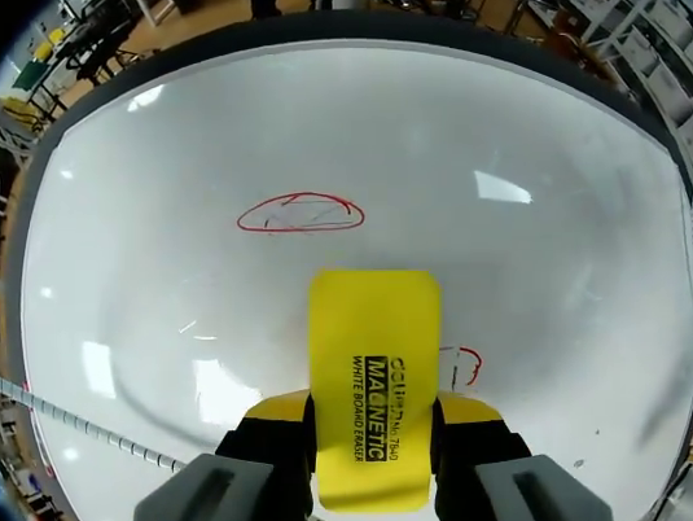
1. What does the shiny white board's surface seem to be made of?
Smooth, glossy coated metal or plastic
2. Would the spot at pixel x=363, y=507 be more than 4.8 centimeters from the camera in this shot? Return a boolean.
true
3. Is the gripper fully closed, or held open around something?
Held open around an object
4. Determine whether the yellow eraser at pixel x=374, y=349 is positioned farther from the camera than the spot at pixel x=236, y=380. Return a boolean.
false
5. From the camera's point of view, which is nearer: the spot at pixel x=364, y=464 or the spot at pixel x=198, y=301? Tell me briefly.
The spot at pixel x=364, y=464.
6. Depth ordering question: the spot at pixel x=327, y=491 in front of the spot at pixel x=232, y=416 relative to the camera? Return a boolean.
true
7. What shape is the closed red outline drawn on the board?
A flattened oval
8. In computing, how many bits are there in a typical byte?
Eight bits
